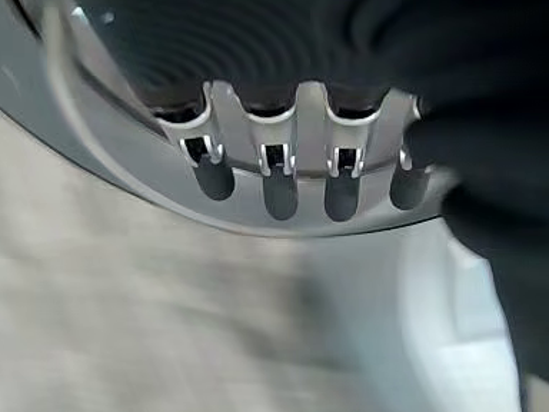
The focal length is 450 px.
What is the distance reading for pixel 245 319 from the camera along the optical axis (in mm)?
600

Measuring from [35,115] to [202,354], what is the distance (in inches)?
14.61

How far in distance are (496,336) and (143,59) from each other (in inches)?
17.45

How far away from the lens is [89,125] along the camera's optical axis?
0.790 feet

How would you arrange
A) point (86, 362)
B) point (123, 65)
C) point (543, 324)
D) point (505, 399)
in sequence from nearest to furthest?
point (543, 324)
point (123, 65)
point (505, 399)
point (86, 362)

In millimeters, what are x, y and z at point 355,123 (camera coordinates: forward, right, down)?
(142, 26, -25)

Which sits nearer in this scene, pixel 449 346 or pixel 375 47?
pixel 375 47

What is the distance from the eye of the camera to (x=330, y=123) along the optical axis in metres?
0.149

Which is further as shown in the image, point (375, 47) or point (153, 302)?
point (153, 302)

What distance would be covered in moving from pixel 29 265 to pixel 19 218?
0.061 meters

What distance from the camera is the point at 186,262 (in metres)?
0.611

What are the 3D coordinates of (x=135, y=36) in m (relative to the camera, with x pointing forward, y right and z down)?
(0.085, -0.024, -0.029)

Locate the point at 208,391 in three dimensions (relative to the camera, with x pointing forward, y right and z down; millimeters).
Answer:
(540, -82, 229)

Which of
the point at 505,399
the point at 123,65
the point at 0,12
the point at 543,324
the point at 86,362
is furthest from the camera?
the point at 86,362

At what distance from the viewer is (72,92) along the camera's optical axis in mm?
236

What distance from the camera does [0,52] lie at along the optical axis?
25.6cm

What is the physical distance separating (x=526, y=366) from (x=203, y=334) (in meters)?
0.531

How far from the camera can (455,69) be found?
0.200 ft

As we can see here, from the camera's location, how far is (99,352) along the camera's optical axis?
0.522m

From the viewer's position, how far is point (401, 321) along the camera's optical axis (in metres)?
0.514

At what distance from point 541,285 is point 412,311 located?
0.459 m

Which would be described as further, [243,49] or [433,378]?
[433,378]

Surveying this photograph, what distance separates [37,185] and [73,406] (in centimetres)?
27.4
